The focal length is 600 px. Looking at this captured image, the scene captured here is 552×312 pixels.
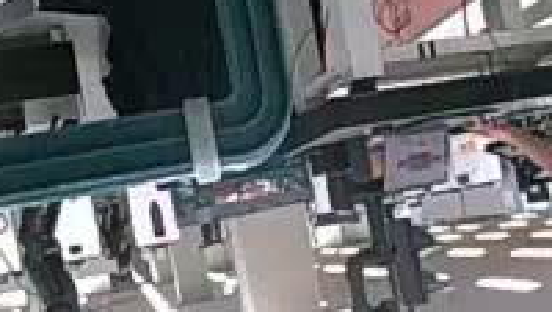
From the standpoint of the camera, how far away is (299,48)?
7.850 feet

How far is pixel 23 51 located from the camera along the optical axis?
261.6 centimetres

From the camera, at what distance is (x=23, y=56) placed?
8.580 ft

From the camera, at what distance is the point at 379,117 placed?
1841 mm

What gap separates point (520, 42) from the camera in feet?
6.895

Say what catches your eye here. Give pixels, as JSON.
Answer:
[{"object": "handle", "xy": [42, 150]}]

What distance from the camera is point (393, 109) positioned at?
72.89 inches

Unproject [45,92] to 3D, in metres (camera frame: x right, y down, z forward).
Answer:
(-1.027, -0.282, 2.628)

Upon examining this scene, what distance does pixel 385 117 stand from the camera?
6.042 ft

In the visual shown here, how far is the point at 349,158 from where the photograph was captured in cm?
211.0
